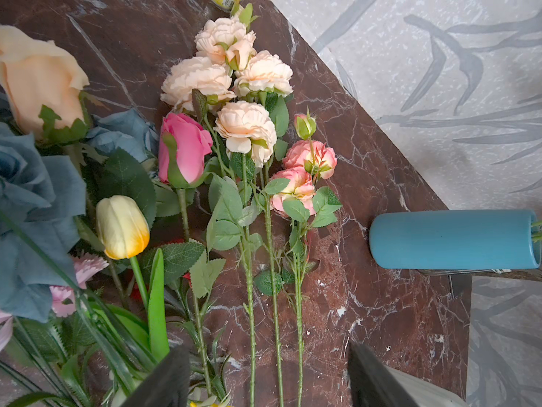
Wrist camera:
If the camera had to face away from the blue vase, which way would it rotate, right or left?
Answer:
left
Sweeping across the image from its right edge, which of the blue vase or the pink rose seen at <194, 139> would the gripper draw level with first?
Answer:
the blue vase
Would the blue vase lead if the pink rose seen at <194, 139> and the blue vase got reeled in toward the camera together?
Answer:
no
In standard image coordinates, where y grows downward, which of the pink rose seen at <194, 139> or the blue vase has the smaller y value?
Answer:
the pink rose
